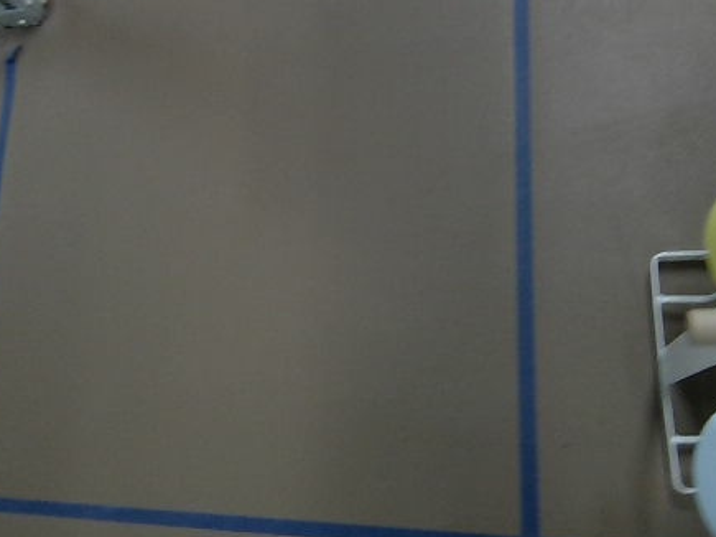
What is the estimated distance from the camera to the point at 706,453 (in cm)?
33.4

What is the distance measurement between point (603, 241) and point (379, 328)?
0.14 meters

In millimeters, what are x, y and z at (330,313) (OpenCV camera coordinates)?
(-18, 29, 492)

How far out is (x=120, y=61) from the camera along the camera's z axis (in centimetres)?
57.6

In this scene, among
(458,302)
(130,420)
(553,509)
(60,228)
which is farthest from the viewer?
(60,228)

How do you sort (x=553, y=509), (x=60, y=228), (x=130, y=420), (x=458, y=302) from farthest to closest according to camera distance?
(x=60, y=228) > (x=130, y=420) > (x=458, y=302) > (x=553, y=509)

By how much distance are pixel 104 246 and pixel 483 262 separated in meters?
0.27

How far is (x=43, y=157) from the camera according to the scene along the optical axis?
574mm

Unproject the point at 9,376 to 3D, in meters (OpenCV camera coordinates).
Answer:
(-0.252, 0.078, 0.538)

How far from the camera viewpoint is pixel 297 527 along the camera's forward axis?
1.528 ft

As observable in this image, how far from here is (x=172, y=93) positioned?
0.56m

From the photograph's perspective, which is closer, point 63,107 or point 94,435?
point 94,435

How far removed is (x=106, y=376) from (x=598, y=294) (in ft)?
1.07

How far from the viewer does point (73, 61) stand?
588mm

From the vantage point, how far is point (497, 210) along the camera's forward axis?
482 mm

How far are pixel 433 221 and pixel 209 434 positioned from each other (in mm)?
200

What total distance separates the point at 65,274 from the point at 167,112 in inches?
5.52

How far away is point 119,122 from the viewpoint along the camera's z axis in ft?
1.85

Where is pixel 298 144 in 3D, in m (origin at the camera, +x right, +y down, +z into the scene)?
(-0.041, -0.086, 0.525)

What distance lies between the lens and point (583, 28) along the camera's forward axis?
496 millimetres

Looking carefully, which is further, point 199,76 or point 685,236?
point 199,76

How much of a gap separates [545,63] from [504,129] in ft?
0.17

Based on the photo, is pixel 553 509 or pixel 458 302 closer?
pixel 553 509
